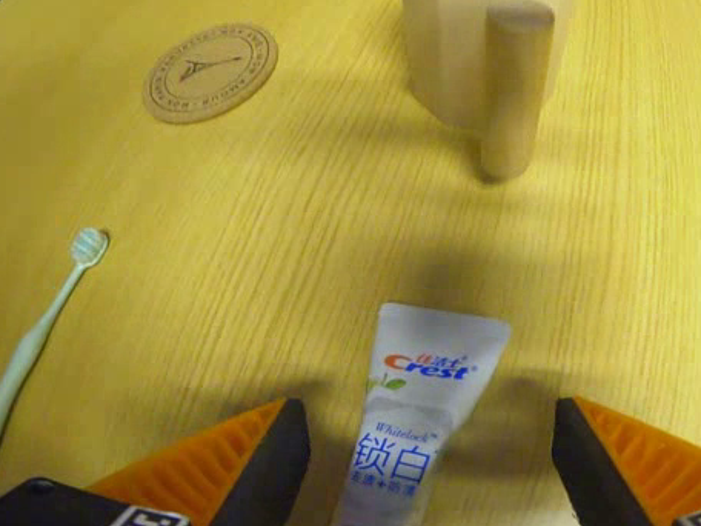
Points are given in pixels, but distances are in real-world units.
* **range the spot at [188, 405] to the spot at [239, 305]:** 52 mm
* **farther object (the spot at [156, 128] | the spot at [188, 405]):** the spot at [156, 128]
* **the spot at [617, 360] camera depth:** 161 mm
